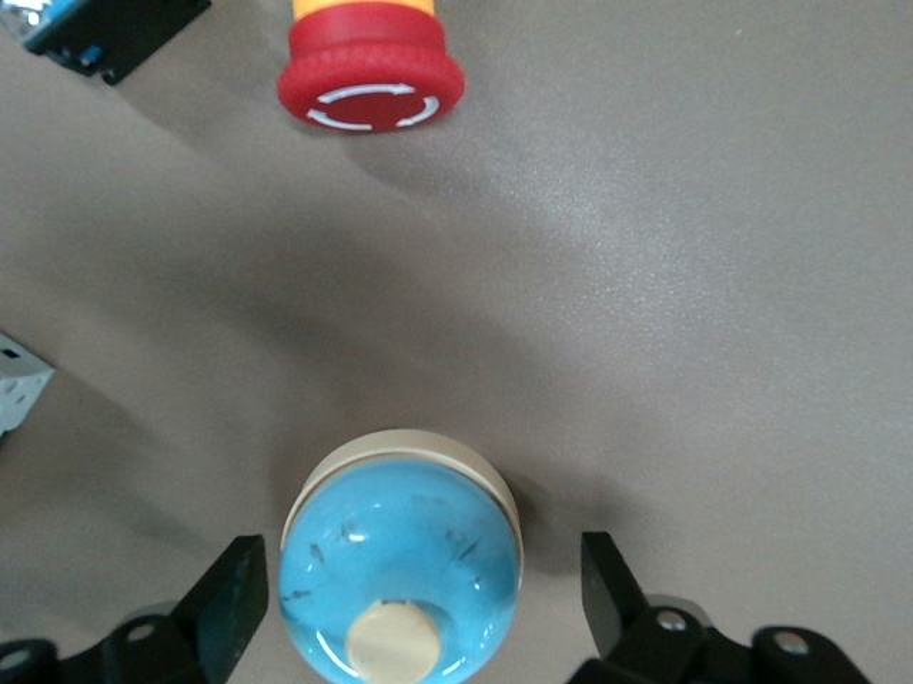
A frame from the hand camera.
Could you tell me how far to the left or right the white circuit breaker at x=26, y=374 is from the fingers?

0.096 m left

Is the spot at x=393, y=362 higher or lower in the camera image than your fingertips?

Higher

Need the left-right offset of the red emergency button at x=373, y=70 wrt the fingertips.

0.005 m left

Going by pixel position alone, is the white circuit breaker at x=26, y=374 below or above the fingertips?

Above

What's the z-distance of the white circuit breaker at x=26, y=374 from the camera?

0.135 m

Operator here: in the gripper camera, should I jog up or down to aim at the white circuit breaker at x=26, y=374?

Up

